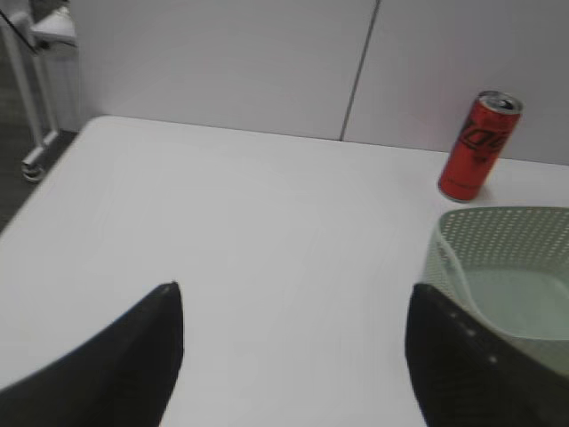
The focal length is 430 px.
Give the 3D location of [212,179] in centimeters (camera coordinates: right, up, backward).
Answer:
(-9.8, 2.9, -56.6)

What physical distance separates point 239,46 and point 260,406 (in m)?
0.46

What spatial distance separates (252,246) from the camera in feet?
1.60

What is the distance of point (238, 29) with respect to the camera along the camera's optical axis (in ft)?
1.93

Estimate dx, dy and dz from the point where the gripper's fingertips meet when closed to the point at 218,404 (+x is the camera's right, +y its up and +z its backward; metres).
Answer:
(-0.057, -0.130, -0.232)

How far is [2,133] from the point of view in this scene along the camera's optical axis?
1.69m

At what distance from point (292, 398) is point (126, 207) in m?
0.28

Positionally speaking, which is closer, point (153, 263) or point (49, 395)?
point (49, 395)

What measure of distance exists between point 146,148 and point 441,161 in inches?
17.39

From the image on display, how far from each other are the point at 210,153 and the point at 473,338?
1.800ft

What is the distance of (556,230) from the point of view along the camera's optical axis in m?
0.48

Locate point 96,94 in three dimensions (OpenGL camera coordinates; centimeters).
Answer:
(-28.4, 15.9, -65.6)

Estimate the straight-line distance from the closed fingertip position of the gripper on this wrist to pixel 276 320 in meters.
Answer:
0.31

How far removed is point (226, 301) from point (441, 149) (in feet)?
1.51

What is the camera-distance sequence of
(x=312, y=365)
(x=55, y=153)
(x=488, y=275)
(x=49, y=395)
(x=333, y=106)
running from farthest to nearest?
(x=55, y=153) → (x=333, y=106) → (x=488, y=275) → (x=312, y=365) → (x=49, y=395)

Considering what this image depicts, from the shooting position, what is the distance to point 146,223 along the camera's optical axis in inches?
19.35

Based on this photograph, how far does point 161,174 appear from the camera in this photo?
0.56 metres

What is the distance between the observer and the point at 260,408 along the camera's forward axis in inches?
13.97

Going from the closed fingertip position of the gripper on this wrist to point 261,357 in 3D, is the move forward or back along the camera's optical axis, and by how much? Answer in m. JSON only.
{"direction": "forward", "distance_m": 0.268}

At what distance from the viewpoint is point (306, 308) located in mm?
436

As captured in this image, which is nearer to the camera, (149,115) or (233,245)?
(233,245)

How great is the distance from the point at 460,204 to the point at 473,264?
13.5cm

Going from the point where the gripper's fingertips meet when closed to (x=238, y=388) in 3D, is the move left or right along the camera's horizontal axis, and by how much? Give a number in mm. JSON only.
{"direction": "left", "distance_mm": 42}

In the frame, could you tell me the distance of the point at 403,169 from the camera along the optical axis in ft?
2.13

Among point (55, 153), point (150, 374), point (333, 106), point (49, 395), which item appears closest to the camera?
point (49, 395)

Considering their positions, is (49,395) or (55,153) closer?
(49,395)

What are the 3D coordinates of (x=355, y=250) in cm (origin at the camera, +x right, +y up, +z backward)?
(7.9, -5.7, -50.7)
